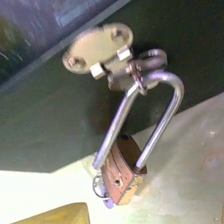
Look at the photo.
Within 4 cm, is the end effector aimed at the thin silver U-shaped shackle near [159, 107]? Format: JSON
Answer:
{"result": true}
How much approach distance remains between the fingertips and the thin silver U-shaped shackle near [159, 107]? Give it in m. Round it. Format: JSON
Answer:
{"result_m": 0.05}
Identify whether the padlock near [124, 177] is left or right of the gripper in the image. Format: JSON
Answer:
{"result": "left"}
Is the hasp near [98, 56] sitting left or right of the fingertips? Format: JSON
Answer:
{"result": "left"}
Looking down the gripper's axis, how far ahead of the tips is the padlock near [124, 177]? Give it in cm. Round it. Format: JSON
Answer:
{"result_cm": 3}
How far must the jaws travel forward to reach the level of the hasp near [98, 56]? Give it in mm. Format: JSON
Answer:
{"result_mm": 8}
